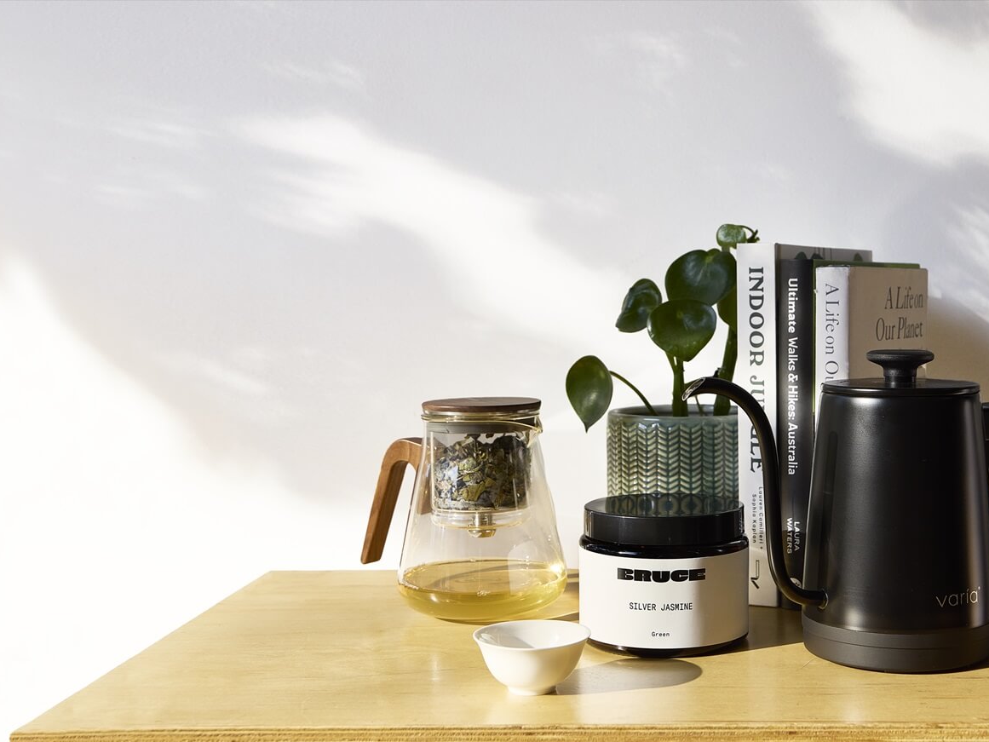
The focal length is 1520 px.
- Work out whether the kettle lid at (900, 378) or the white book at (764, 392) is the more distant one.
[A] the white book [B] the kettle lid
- [A]
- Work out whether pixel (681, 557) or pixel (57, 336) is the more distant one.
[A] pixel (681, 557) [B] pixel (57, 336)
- [B]
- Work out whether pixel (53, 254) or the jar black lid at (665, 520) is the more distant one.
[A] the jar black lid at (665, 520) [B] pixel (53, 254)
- [B]
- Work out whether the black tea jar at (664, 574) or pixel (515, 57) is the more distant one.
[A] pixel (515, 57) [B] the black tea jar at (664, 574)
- [A]
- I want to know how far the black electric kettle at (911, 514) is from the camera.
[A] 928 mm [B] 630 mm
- [A]
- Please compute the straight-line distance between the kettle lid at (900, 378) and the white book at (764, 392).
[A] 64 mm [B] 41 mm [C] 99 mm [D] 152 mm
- [D]
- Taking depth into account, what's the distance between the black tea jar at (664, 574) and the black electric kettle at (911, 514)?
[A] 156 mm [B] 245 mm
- [A]
